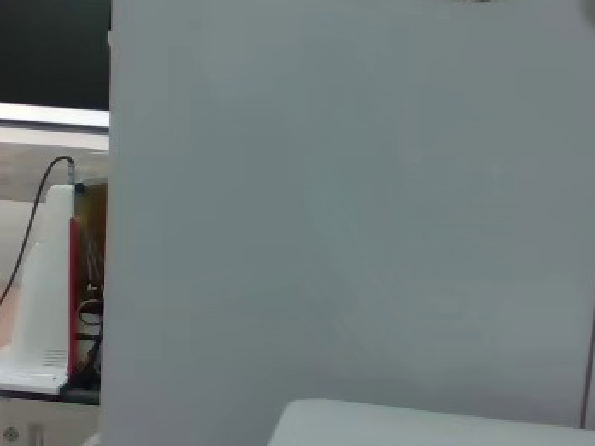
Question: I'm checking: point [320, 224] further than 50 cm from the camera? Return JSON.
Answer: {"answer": true}

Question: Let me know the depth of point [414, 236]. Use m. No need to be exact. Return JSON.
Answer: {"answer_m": 0.74}

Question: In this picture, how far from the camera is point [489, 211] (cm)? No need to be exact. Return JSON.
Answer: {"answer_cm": 73}

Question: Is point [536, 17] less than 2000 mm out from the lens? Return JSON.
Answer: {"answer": true}

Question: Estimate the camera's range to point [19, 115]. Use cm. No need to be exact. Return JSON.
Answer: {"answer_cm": 480}

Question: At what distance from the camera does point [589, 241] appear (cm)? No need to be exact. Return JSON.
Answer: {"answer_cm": 72}

